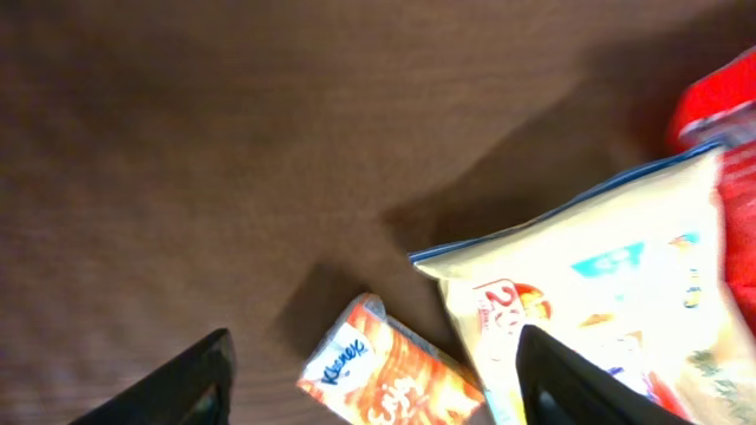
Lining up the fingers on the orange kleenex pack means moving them 0.1 cm right and 7.2 cm down.
